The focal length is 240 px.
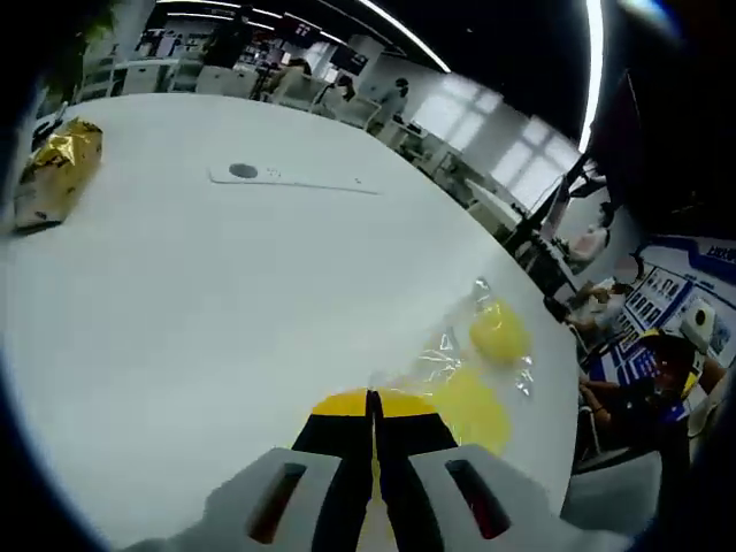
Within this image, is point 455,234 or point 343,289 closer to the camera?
point 343,289

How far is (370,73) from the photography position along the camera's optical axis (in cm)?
480.1

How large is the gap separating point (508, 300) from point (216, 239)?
466 millimetres

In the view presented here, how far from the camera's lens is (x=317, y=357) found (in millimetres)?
157

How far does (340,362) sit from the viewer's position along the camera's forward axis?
0.16 m

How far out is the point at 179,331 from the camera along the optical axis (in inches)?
4.45

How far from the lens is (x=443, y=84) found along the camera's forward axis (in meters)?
3.97

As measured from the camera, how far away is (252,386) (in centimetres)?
11.9

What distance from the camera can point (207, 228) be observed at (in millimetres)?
178

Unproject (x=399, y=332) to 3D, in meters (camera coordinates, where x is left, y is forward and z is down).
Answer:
(-0.024, 0.213, 0.051)

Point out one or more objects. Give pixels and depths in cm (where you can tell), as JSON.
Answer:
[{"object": "bare block", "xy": [474, 416]}, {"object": "wrapped block", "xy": [500, 334], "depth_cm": 23.1}, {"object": "gold foil bag", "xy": [58, 167]}]

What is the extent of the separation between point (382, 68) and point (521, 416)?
279.13 inches

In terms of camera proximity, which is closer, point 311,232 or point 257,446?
point 257,446

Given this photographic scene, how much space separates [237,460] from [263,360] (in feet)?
0.22

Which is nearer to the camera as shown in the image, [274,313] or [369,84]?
[274,313]

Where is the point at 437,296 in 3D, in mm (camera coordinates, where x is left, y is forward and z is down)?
(-79, 289, 24)

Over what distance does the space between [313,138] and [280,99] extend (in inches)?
82.71

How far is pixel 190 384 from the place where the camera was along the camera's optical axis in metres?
0.10
